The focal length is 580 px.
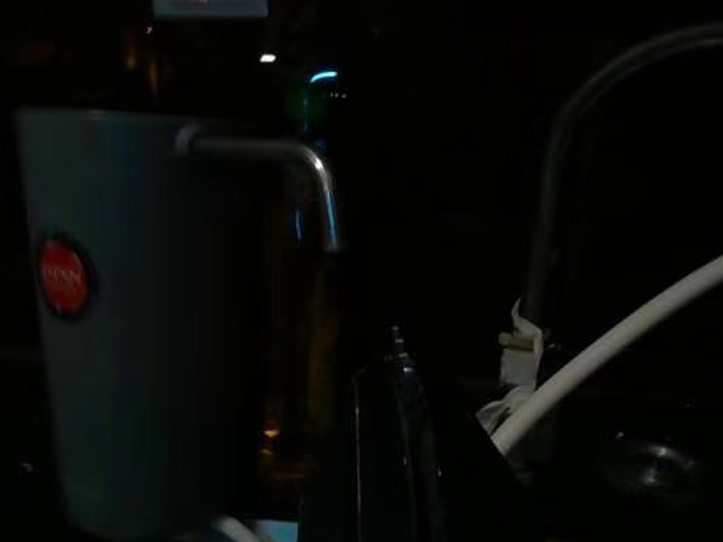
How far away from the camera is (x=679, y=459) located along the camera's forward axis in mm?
417

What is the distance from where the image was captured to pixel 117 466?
31.8 cm

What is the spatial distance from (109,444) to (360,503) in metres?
0.289

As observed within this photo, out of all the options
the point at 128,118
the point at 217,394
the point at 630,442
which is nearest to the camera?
the point at 128,118

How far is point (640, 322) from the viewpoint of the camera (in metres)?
0.274

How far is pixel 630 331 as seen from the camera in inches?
10.84

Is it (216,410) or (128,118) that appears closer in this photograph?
(128,118)

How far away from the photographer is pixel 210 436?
0.339 meters

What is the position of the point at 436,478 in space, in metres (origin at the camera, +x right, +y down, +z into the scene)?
(0.009, 0.026, 0.072)

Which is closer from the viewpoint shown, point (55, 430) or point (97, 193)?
point (97, 193)

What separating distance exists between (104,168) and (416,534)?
26.4cm

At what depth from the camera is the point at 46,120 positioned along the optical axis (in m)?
0.284

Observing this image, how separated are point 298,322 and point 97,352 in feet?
0.390

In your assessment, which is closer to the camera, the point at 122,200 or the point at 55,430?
the point at 122,200

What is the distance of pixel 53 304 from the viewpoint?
30.0 cm

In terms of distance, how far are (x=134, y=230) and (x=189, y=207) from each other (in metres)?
0.029

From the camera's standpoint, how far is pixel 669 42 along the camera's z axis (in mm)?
300

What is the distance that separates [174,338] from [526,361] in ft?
0.721

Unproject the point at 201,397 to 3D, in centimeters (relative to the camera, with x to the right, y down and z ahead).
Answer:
(-9.1, 7.2, 32.7)

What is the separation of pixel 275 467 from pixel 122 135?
238 mm

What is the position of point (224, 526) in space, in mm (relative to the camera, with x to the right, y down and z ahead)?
(-84, 158, 353)

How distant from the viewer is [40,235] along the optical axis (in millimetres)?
296

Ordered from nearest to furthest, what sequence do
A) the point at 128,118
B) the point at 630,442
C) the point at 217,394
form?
the point at 128,118 → the point at 217,394 → the point at 630,442
